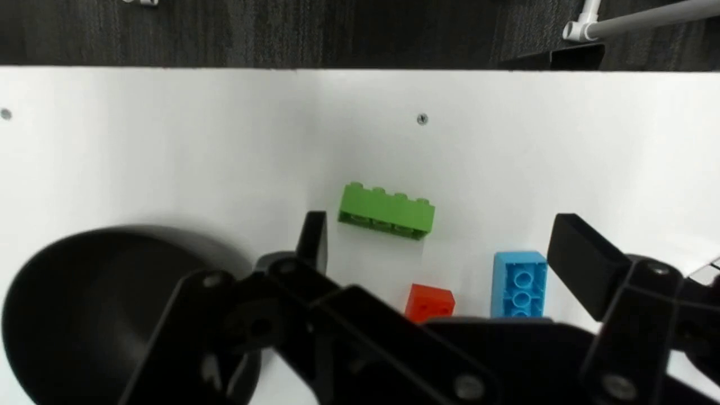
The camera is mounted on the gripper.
If you measured straight from point <677, 153> to point <435, 79> with a ruler, what would you get? I need it in centimeters. Roughly is fine. Reply in plain English.
Best guess: 18 cm.
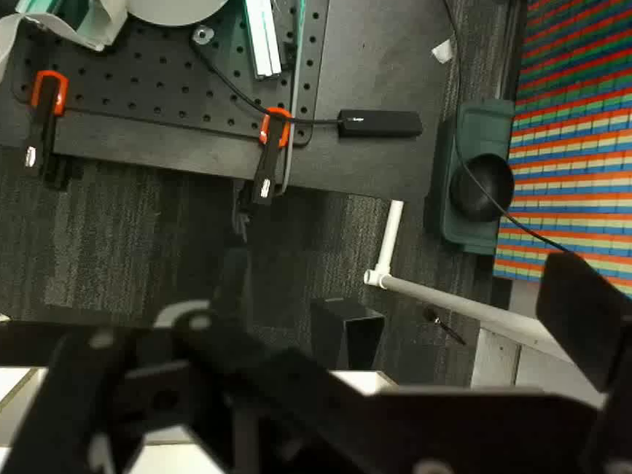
If you measured straight from point <75, 217> to point <342, 405> with a ruler, what would you get? I need it in centimeters. Roughly is fine. Reply in plain English.
Best guess: 147 cm.
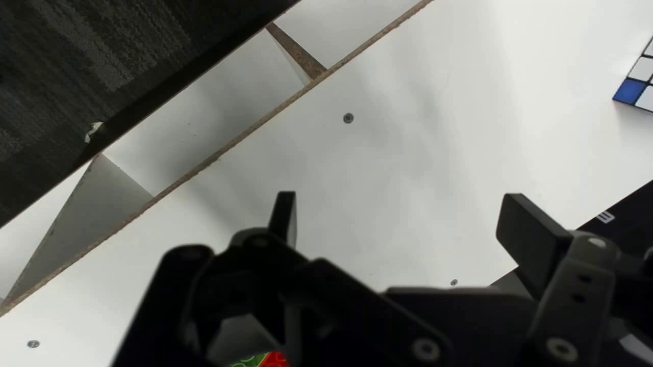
If you measured straight from point <56, 272> to point <229, 349> with a ruler, what would you get? I need it in centimeters. Roughly is fine. Reply in plain English.
Best guess: 13 cm.
